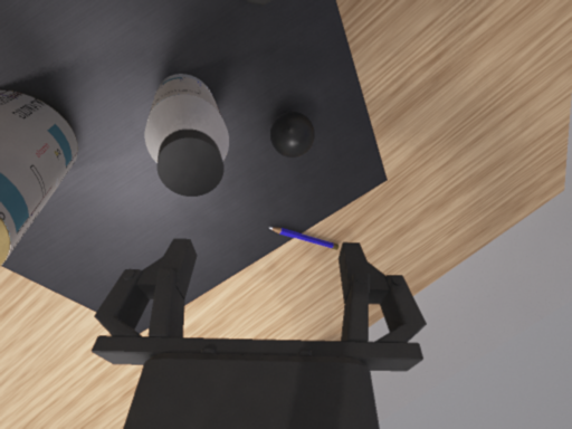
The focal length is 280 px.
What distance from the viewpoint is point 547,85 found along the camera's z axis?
336 mm

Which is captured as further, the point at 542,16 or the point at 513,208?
the point at 513,208

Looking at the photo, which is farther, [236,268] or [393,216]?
[393,216]

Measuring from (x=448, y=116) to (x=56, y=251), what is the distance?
432 millimetres

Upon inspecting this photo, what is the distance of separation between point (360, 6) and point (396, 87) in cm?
8.2

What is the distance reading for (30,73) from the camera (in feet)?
0.613

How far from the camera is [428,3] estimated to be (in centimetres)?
24.1

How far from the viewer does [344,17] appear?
0.227m

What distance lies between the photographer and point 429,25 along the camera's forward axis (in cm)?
25.2

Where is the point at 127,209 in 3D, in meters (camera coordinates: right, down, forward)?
(-0.148, -0.005, 0.260)

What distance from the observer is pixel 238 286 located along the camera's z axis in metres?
0.366

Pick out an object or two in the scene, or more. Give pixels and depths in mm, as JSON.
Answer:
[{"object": "bottle", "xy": [187, 146], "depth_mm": 124}, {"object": "pencil", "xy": [305, 238], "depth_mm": 342}, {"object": "ball", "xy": [292, 134], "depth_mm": 228}]

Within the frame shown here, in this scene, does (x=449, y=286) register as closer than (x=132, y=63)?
No

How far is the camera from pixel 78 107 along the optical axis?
20.6 centimetres

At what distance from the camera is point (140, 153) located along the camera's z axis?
23.6 cm

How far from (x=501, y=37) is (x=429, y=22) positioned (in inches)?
3.66

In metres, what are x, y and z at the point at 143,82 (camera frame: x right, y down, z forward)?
(-0.107, -0.100, 0.209)

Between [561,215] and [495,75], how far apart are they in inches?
99.39
